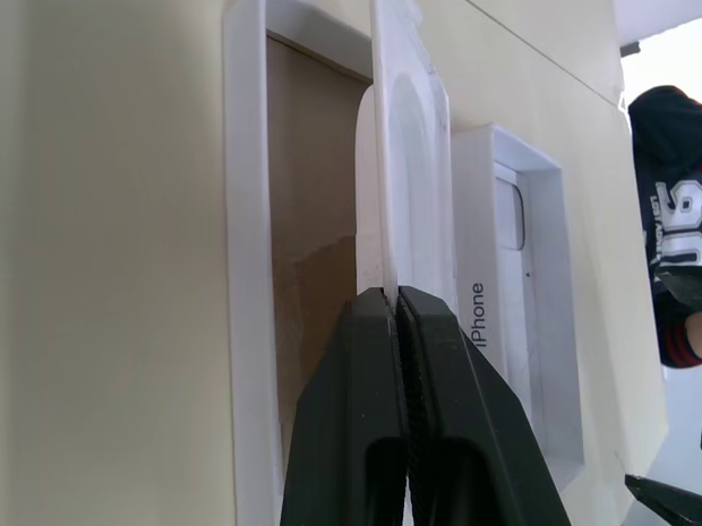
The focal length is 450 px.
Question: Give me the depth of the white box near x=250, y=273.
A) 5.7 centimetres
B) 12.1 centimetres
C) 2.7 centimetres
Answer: B)

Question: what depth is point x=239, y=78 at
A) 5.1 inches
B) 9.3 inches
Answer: A)

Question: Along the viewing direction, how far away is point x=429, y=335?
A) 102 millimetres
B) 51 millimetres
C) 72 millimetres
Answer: C)

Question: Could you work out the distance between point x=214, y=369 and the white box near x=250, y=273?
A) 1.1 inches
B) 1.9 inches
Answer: A)

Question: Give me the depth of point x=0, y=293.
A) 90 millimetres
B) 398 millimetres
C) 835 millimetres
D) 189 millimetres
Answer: A)

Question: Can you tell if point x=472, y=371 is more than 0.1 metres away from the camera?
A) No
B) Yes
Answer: A)

